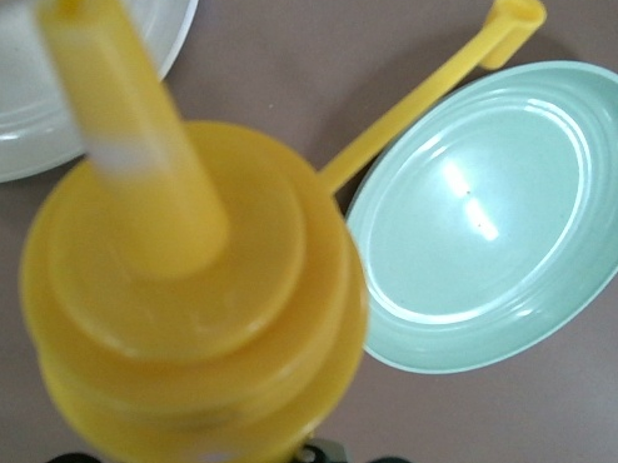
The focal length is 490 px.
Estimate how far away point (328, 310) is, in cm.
9.2
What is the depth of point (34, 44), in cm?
18.8
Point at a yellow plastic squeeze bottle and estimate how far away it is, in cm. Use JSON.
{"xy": [195, 292], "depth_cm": 8.5}
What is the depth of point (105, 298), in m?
0.085
